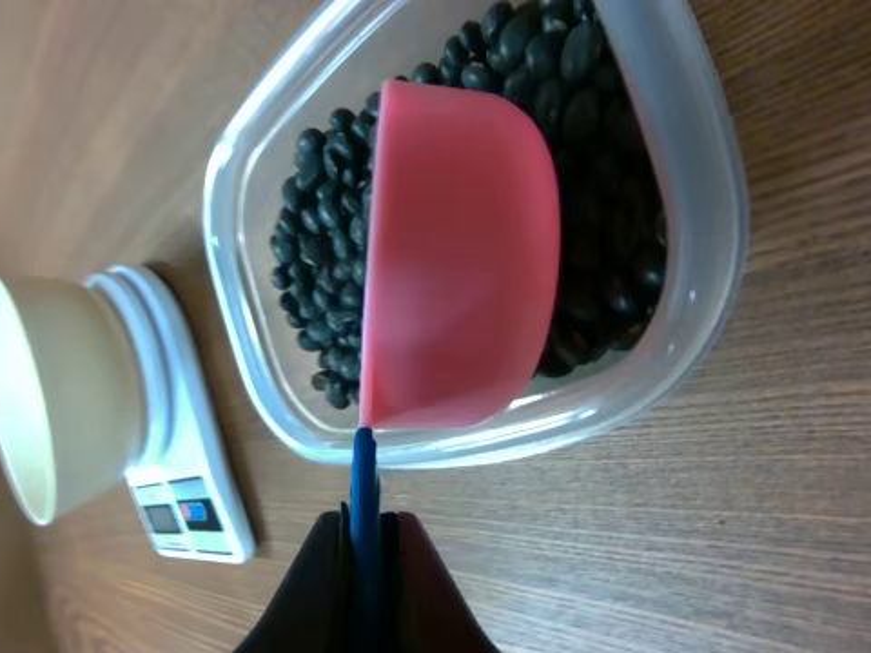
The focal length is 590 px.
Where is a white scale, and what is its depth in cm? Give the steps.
Pixel: (182, 483)
Opposite edges: (116, 266), (205, 559)
Size in pixels = √((205 - 116)² + (559 - 266)²) = 306 px
True size ≈ 21.5 cm
Depth = focal length × true size / size in pixels = 590 × 21.5 / 306 = 41.5 cm
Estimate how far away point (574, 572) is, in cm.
21.2
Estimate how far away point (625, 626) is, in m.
0.200
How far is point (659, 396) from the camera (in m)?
0.108
